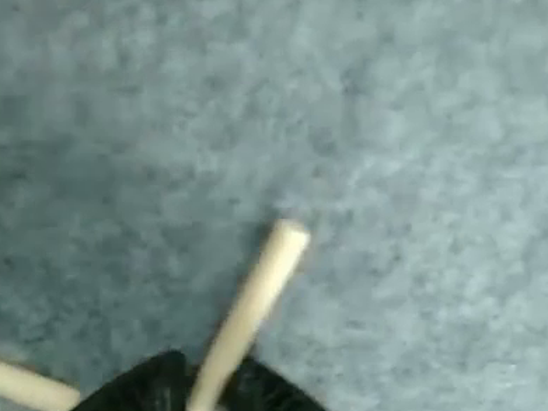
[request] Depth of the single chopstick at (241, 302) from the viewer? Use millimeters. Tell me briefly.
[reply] 107 millimeters, roughly.
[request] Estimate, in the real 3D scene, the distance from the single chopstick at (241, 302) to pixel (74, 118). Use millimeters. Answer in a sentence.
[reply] That's roughly 40 millimeters.
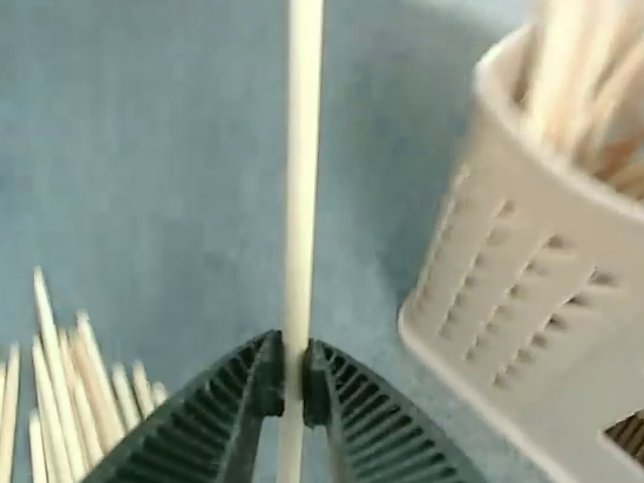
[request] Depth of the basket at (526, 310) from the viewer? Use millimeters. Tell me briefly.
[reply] 178 millimeters, roughly.
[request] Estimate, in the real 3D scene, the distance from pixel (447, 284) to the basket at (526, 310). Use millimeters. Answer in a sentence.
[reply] That's roughly 35 millimeters.
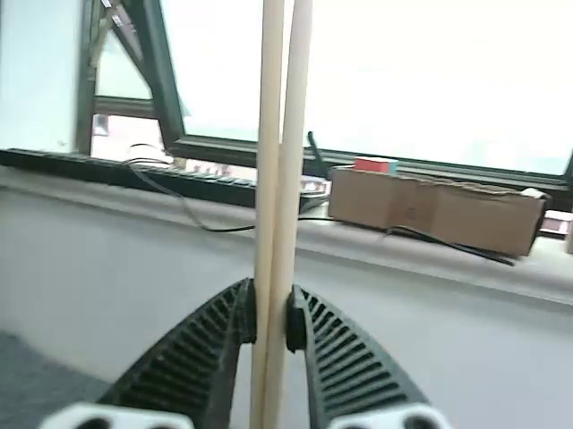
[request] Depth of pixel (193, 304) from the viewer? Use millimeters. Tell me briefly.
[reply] 483 millimeters, roughly.
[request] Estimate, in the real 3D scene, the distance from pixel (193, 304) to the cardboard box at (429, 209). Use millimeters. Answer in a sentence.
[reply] That's roughly 297 millimeters.
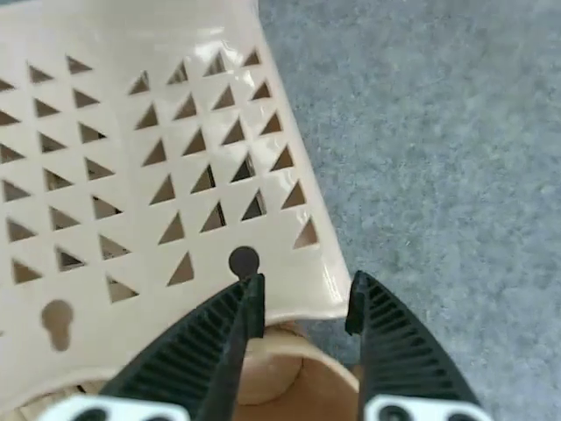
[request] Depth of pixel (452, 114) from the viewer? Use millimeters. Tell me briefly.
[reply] 239 millimeters, roughly.
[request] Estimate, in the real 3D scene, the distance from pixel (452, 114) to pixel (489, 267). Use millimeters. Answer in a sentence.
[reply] That's roughly 93 millimeters.
